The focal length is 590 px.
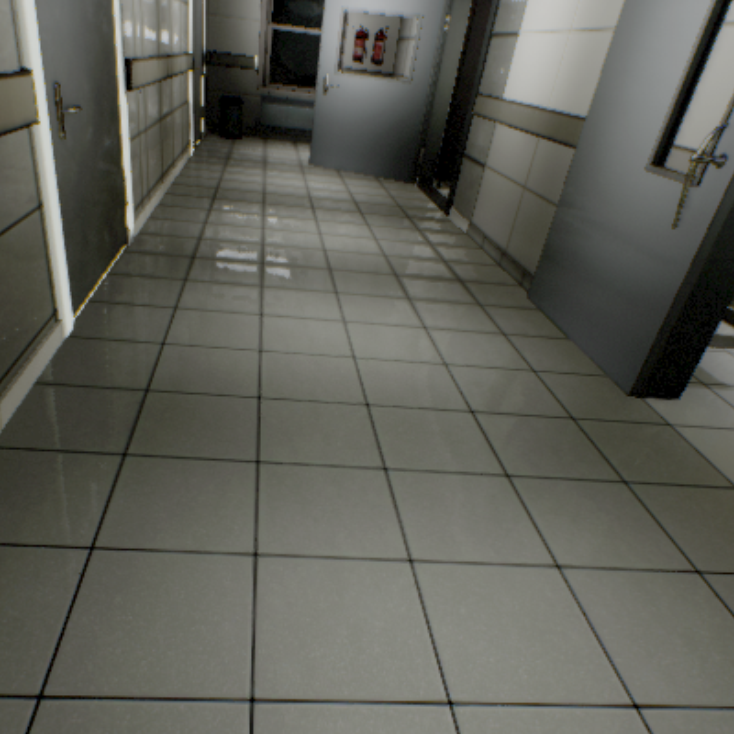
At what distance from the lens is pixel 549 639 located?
166 centimetres

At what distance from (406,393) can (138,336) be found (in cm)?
142

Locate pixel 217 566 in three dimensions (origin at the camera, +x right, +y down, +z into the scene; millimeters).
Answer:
(-458, 611, 1680)

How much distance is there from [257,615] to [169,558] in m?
0.34

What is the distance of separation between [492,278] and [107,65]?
3.03 metres

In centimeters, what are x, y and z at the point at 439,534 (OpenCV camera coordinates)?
(24, 59, 200)

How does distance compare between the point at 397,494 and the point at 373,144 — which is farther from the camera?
the point at 373,144

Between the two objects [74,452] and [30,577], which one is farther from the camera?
[74,452]

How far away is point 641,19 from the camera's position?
3632 millimetres

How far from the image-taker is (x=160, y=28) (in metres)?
5.53

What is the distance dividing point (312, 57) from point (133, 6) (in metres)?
6.49

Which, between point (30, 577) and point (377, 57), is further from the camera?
point (377, 57)

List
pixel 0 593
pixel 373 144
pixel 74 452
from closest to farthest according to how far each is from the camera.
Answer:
pixel 0 593, pixel 74 452, pixel 373 144

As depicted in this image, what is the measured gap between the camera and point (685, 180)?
9.51 feet

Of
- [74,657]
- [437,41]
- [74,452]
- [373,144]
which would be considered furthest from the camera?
[373,144]

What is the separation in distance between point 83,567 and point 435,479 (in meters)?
1.31

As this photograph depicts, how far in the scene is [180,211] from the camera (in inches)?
214

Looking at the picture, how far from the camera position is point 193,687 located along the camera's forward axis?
131 centimetres

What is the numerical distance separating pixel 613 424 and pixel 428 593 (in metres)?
1.61

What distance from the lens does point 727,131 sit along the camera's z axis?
9.45 feet

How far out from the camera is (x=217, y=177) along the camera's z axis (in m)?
7.09

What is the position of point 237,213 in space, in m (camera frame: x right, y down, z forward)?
(-1.24, -1.39, 5.65)

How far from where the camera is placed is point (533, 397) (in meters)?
3.09
